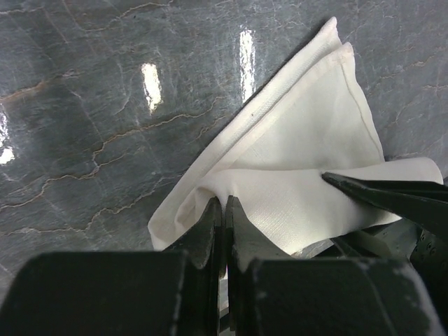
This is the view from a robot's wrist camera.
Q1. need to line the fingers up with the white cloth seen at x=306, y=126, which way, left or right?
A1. right

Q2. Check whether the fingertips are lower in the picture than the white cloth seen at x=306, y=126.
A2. yes

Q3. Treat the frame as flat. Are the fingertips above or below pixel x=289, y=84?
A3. below

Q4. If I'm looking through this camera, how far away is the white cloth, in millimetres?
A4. about 193 mm

